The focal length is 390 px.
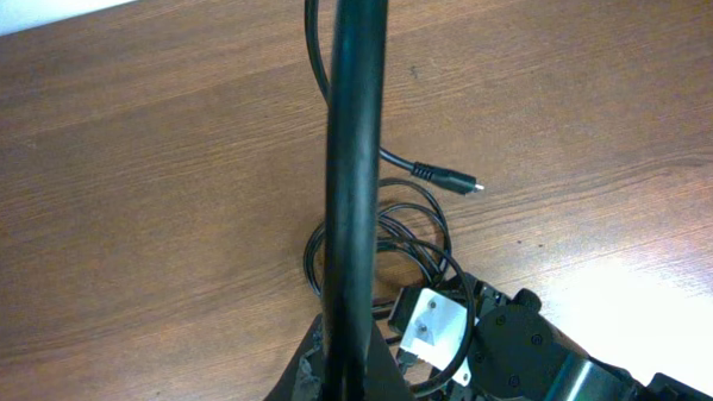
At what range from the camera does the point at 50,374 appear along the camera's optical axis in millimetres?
446

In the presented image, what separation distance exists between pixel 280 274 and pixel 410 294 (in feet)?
0.652

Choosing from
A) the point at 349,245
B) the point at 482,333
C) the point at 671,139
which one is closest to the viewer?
the point at 349,245

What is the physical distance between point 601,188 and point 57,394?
697 millimetres

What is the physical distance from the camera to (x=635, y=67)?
502 millimetres

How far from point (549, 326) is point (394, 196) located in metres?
0.275

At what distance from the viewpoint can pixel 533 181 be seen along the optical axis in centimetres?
48.1

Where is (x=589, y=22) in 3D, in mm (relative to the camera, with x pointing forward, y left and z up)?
(510, -310, 237)

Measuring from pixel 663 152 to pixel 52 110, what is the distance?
2.566 ft

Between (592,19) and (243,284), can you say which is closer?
(243,284)

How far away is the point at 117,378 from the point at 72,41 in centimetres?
43.6

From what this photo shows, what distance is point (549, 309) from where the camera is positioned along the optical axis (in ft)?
1.512

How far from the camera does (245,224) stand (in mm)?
471

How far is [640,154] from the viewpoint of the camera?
1.595 ft

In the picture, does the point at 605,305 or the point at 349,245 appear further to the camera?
the point at 605,305

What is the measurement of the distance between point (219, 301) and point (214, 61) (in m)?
0.306

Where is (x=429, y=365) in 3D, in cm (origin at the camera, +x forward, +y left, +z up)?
(44.8, -8.4, -19.2)

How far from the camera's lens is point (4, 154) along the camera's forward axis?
481 mm

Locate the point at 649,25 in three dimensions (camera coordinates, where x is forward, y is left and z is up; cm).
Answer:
(51.0, -38.8, 23.2)

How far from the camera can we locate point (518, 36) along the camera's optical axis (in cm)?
50.6

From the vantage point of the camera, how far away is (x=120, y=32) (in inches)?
19.84

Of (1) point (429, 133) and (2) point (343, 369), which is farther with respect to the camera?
(1) point (429, 133)

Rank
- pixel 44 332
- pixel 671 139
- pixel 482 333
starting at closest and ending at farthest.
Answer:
pixel 482 333
pixel 44 332
pixel 671 139
